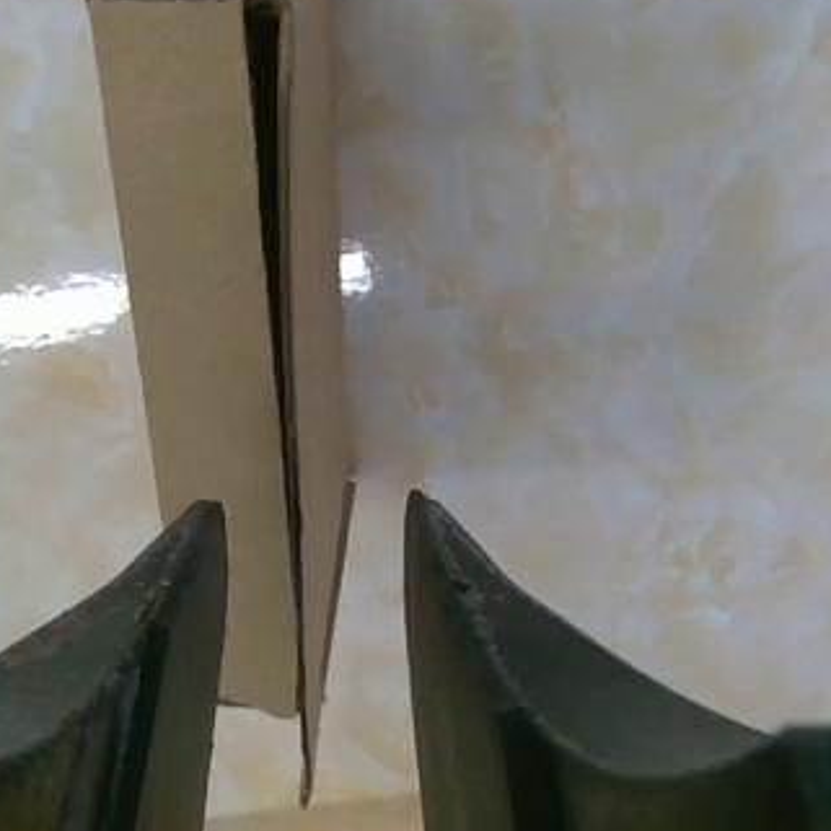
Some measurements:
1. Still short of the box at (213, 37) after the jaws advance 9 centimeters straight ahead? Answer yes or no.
no
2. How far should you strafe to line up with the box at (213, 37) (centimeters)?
1.3 to the left
